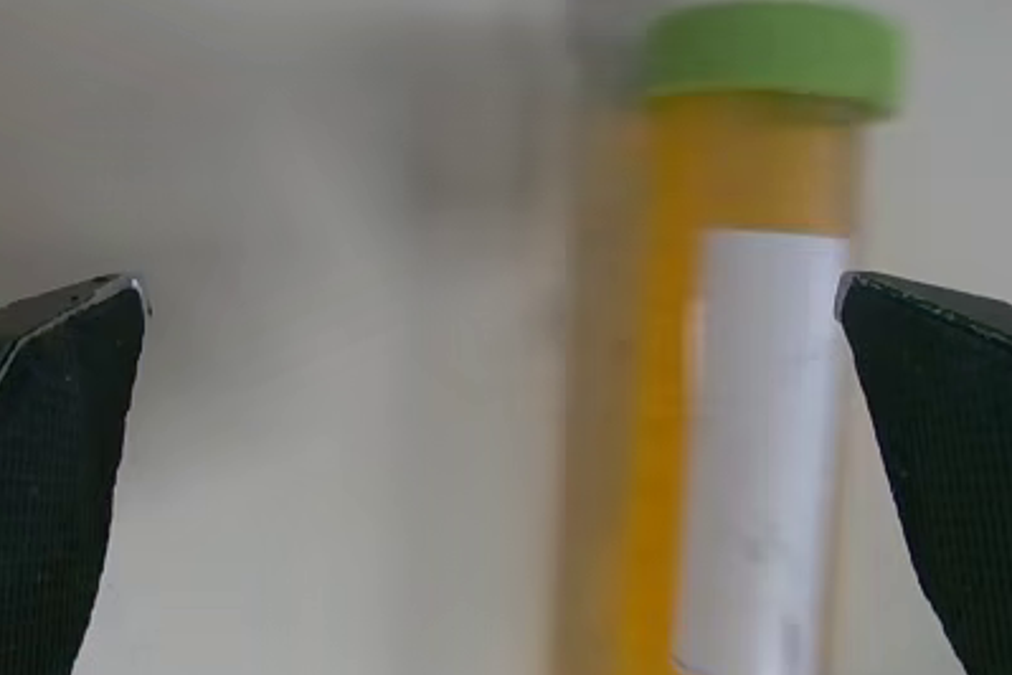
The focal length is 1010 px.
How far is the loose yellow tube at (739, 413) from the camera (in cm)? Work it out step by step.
Real size ~ 2.6 cm
Endpoints: (633, 407), (836, 420)
Size in pixels = sqrt((836 - 633)**2 + (420 - 407)**2) = 203 px
Depth = focal length * real size / size in pixels = 1010 * 2.6 / 203 = 12.9 cm
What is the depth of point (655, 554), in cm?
13.5
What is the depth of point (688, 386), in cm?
13.1
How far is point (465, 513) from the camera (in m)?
0.142
